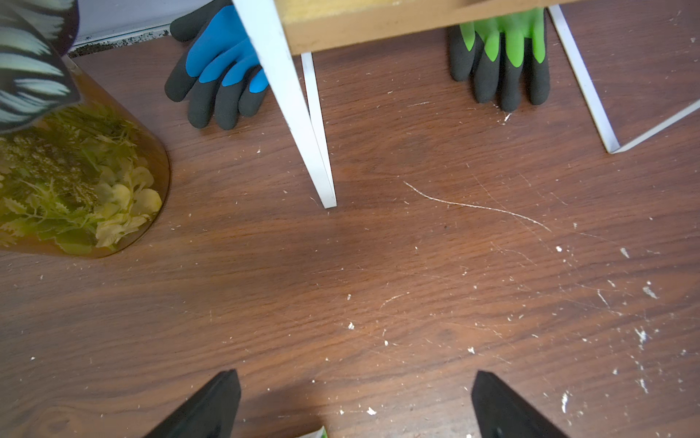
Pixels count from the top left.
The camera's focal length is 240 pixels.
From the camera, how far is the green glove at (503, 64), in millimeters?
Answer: 249
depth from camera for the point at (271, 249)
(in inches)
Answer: 9.2
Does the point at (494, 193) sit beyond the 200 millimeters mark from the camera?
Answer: Yes
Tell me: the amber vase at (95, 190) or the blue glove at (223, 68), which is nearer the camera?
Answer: amber vase
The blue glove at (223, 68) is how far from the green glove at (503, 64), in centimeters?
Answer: 28.5
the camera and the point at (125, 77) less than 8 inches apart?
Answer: No
